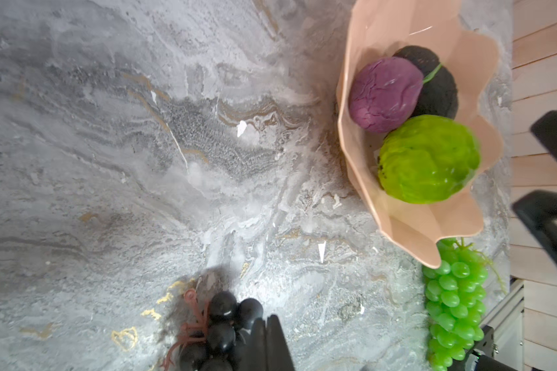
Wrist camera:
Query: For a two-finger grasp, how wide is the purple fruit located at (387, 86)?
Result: The breadth of the purple fruit located at (387, 86) is about 55 mm.
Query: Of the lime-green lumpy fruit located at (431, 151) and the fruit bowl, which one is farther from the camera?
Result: Depth comparison of the fruit bowl and the lime-green lumpy fruit located at (431, 151): the farther is the fruit bowl.
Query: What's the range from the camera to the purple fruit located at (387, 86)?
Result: Along the camera's viewing axis, the purple fruit located at (387, 86) is 182 mm out.
